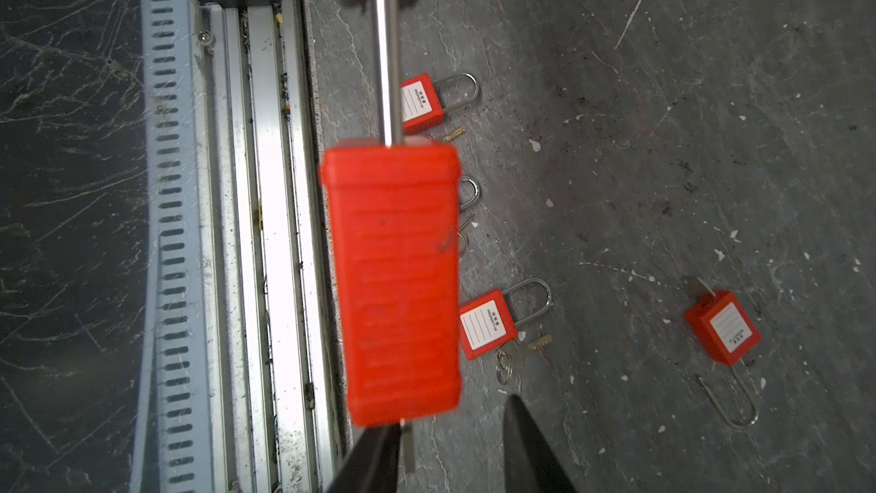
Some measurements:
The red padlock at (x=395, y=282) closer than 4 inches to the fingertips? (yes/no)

yes

